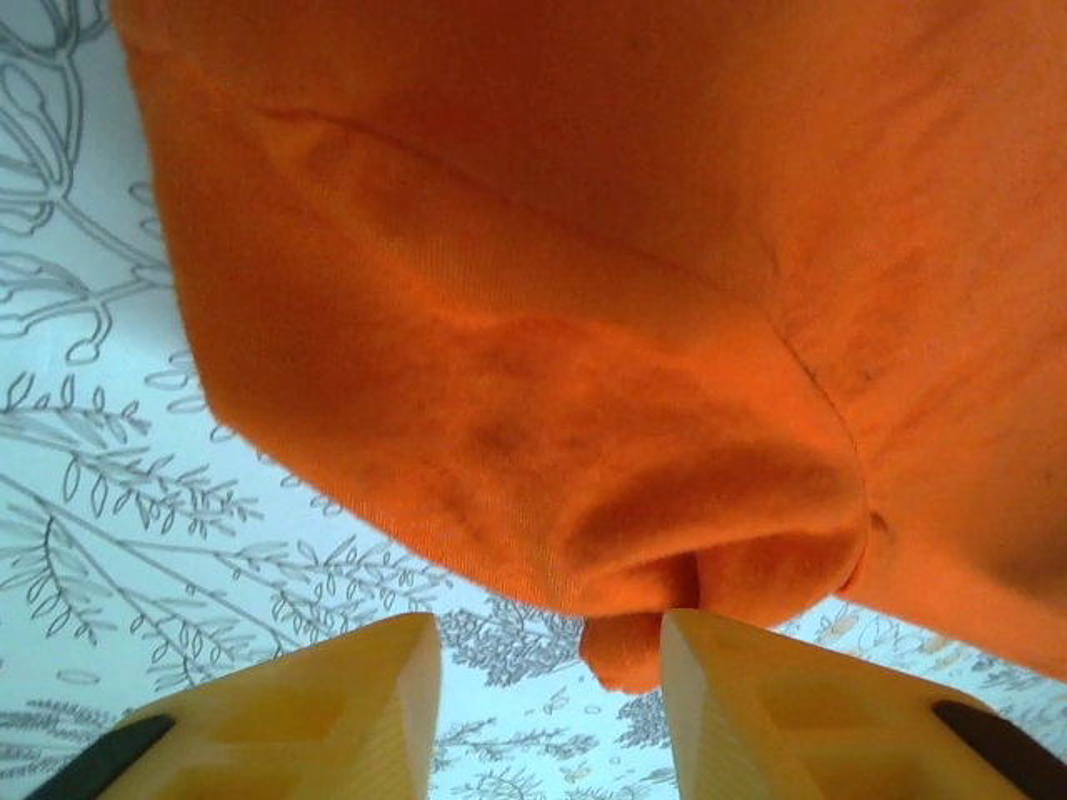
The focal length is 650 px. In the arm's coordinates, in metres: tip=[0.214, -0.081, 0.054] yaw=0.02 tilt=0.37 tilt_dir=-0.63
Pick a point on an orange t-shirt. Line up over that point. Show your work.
Orange t-shirt: at (584, 300)
Going straight down, the gripper lands at: (505, 509)
Error right in the image ≈ 0.015 m
Error up in the image ≈ 0.038 m
Image right, in the arm's axes = (cos(yaw), sin(yaw)) = (cos(0.02), sin(0.02)) = (1.000, 0.020)
Image up, in the arm's axes = (-sin(yaw), cos(yaw)) = (-0.020, 1.000)
Move = error right × image right + error up × image up = 0.015 × (1.000, 0.020) + 0.038 × (-0.020, 1.000) = (0.014, 0.038) m
New position = tip + move = (0.214, -0.081) + (0.014, 0.038) = (0.228, -0.043) m
Distance to move = √(0.014² + 0.038²) = 0.040 m
Lined up before moving (within 0.02 m)? 0.040 ≥ 0.02, so no
